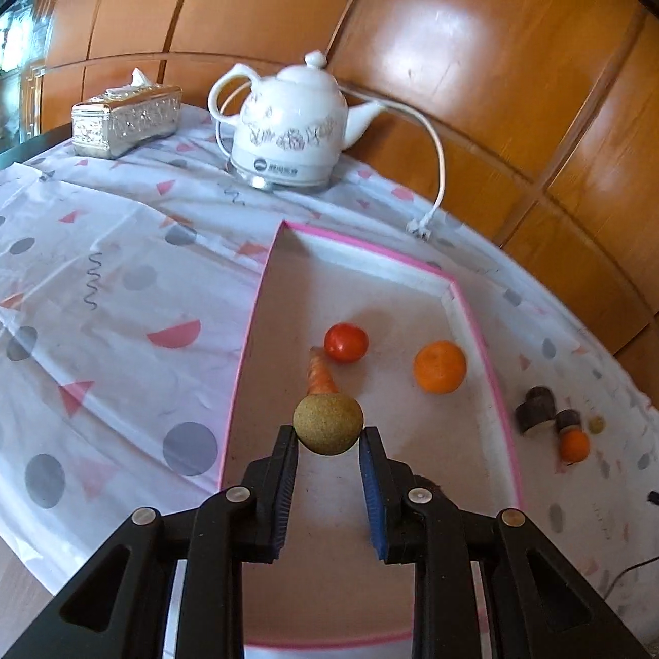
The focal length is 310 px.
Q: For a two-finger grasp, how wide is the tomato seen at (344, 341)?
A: Approx. 29 millimeters
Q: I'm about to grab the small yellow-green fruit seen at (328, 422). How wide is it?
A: Approx. 26 millimeters
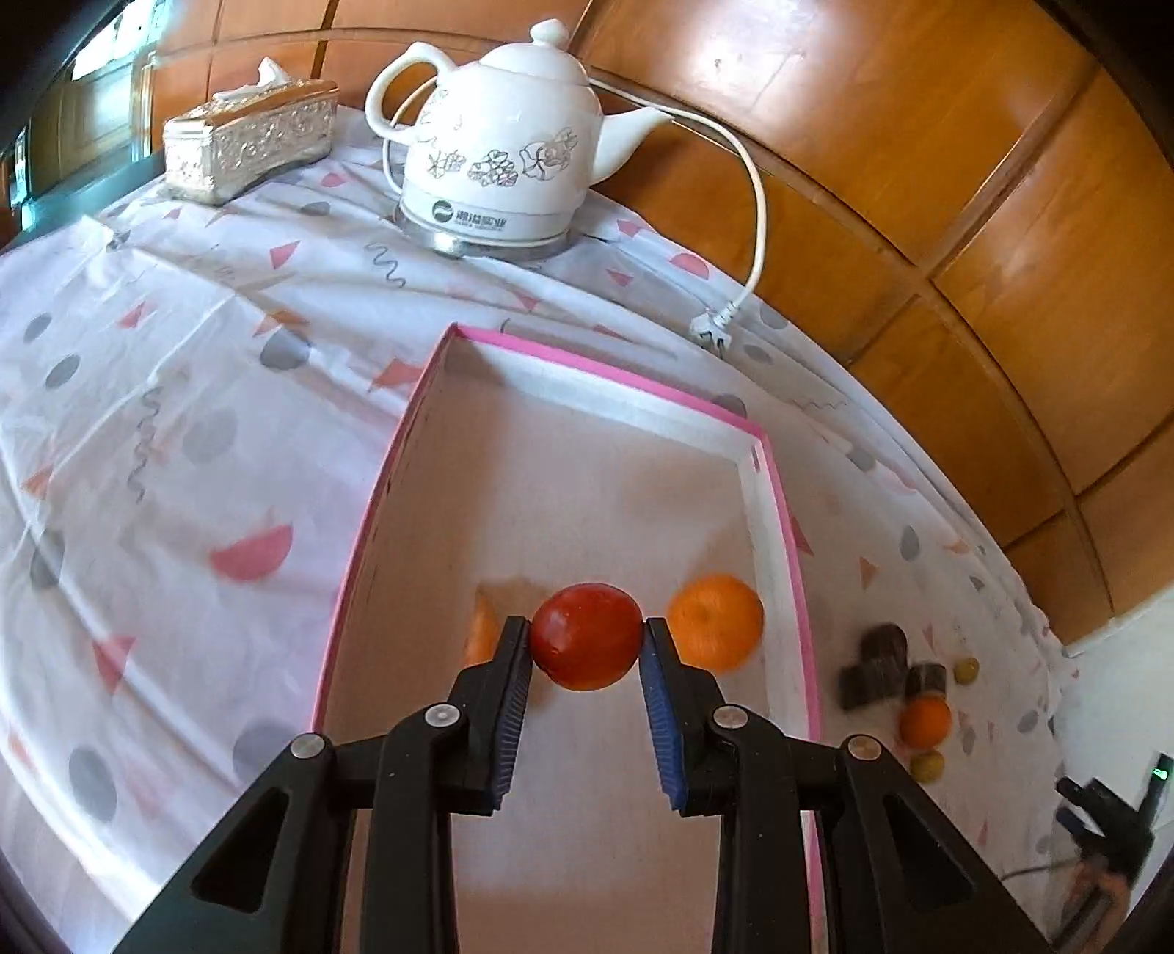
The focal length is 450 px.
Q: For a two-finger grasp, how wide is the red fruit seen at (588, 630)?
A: Approx. 28 millimeters
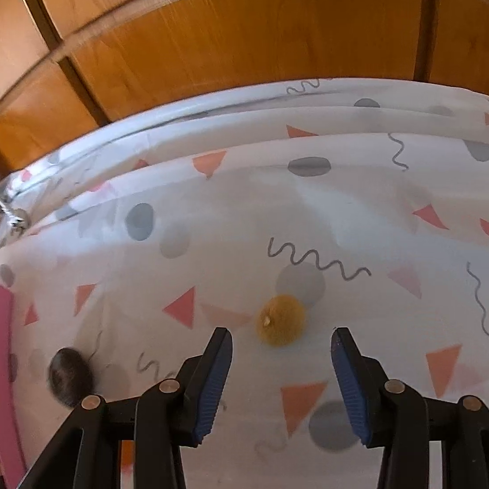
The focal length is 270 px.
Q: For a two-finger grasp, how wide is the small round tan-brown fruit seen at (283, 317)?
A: Approx. 25 millimeters
